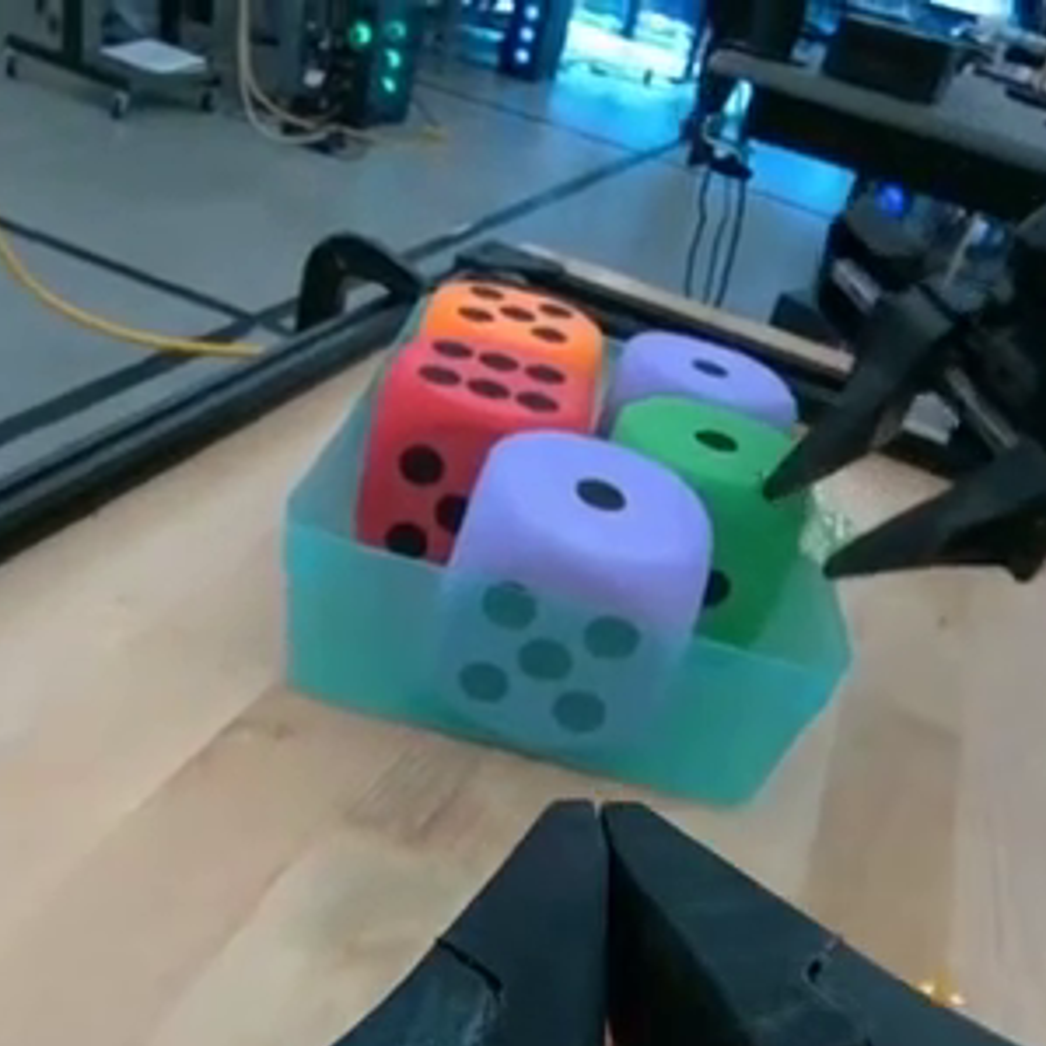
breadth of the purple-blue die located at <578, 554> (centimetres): 7.7
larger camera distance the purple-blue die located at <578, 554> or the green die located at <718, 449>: green die
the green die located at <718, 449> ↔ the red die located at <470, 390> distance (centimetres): 9.8
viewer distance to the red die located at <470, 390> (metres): 0.415
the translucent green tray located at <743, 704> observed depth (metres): 0.352
